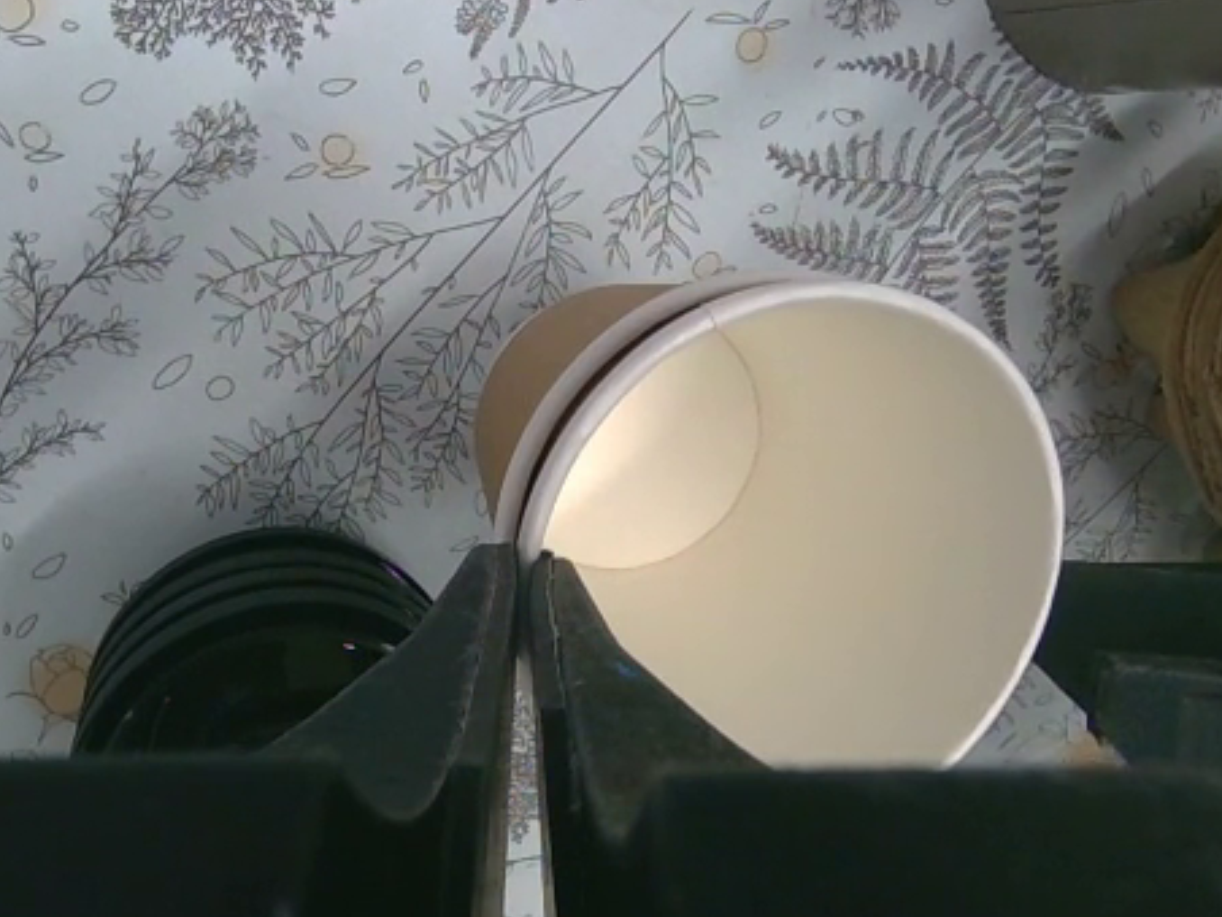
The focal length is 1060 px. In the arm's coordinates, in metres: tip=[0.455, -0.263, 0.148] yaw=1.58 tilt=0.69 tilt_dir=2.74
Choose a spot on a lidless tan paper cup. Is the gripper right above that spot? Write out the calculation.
Lidless tan paper cup: at (790, 477)
Where the gripper would land: (372, 400)
Error right in the picture ~ 0.067 m
Error up in the picture ~ -0.002 m
Picture right, in the arm's axes = (cos(yaw), sin(yaw)) = (cos(1.58), sin(1.58)) = (-0.009, 1.000)
Picture up, in the arm's axes = (-sin(yaw), cos(yaw)) = (-1.000, -0.009)
Move = error right * picture right + error up * picture up = 0.067 * (-0.009, 1.000) + (-0.002) * (-1.000, -0.009) = (0.001, 0.067) m
Goal = tip + move = (0.455, -0.263) + (0.001, 0.067) = (0.456, -0.196) m
Distance to move = sqrt(0.001**2 + 0.067**2) = 0.067 m
Lined up (within 0.02 m)? 0.067 >= 0.02, so no
